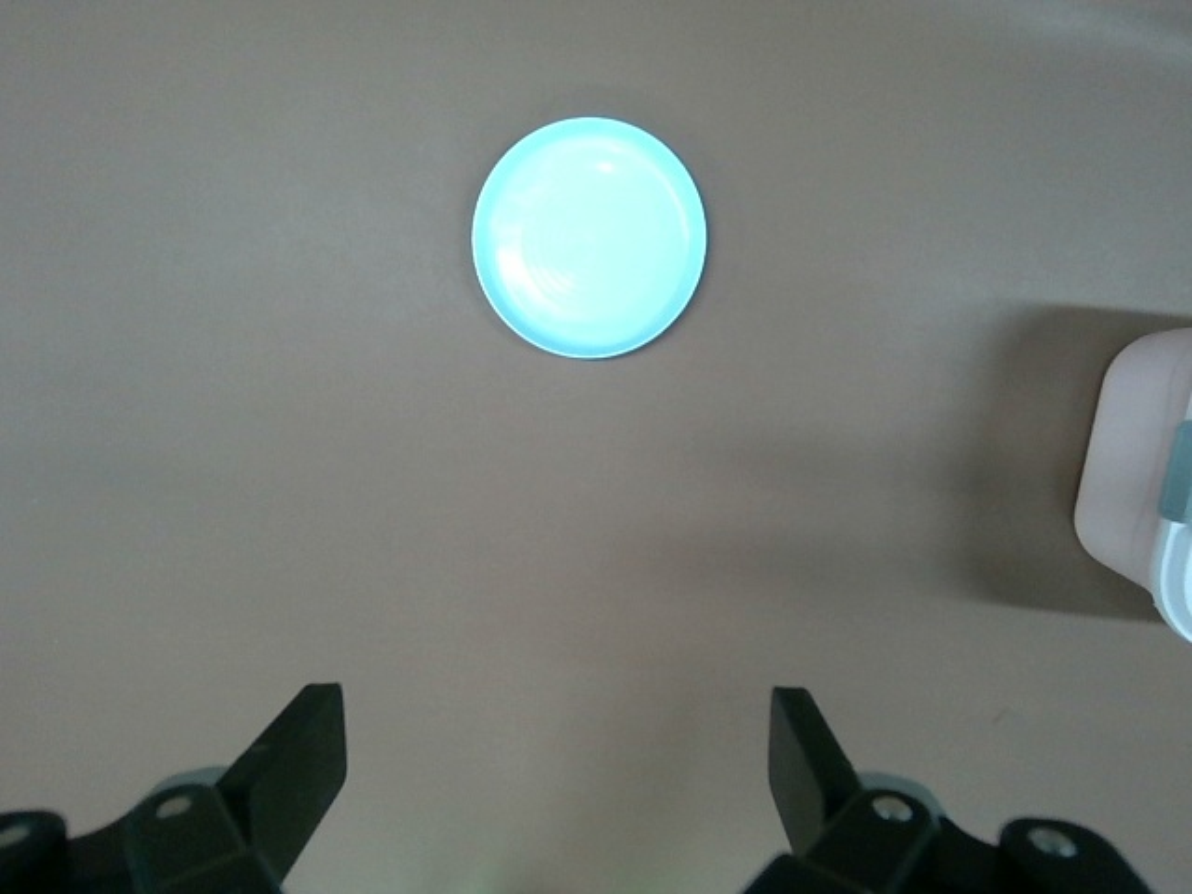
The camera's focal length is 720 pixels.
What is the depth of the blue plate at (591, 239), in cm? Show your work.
Real size: about 18.7 cm
Opposite edges: (589, 118), (589, 358)
Size in the image = 358 - 118 = 240 px
Depth = focal length * real size / size in the image = 720 * 18.7 / 240 = 56.1 cm
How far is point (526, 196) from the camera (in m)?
0.58
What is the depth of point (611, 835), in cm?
67.1
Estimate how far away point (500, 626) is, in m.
0.64
